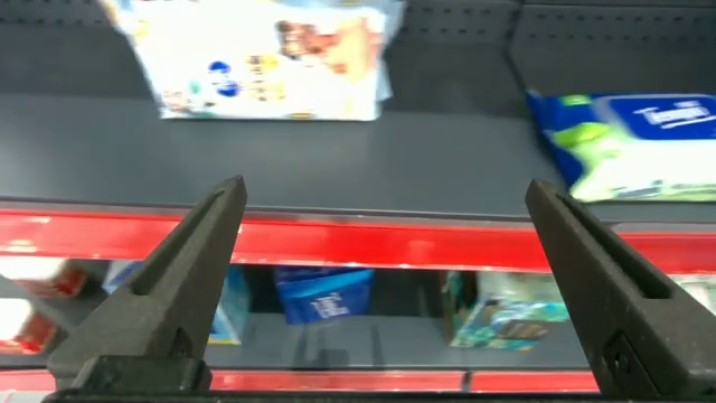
Relative to the camera, the red strip at pixel 369,241 sits at a depth of 12 inches.
The spot at 418,22 appears at a camera distance of 19 inches.
Subtracting the depth of the spot at 493,218 from that of the spot at 697,83 gives 6 inches.
The image puts the spot at 515,208 at a depth of 12 inches.
Along the camera's viewing axis, the spot at 448,251 is 12 inches out.
From the viewpoint of this photo, the spot at 536,326 is 22 inches away.
Measured from the camera, the spot at 74,27 is 19 inches away.
